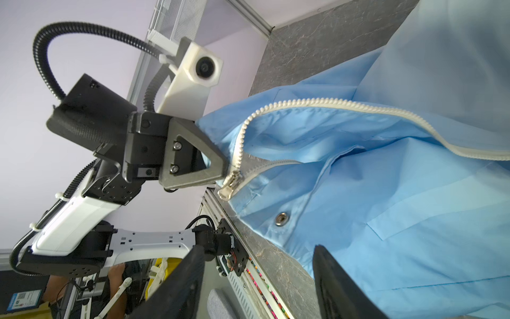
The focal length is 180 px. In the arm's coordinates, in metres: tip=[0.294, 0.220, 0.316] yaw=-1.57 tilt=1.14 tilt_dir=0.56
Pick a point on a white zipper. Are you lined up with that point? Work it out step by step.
White zipper: pixel (234, 182)
Going straight down, the gripper lands at: (403, 241)
Gap right in the picture ≈ -0.035 m
Gap up in the picture ≈ 0.046 m
Picture right, in the arm's axes = (cos(yaw), sin(yaw)) = (cos(-1.57), sin(-1.57)) = (0.001, -1.000)
Picture up, in the arm's axes = (-sin(yaw), cos(yaw)) = (1.000, 0.001)
Move = gap right * picture right + gap up * picture up = -0.035 * (0.001, -1.000) + 0.046 * (1.000, 0.001) = (0.046, 0.035) m
New position = tip + move = (0.294, 0.220) + (0.046, 0.035) = (0.340, 0.255) m
Length of the move = sqrt(0.046^2 + 0.035^2) = 0.058 m
Lined up (within 0.02 m)? 0.058 >= 0.02, so no
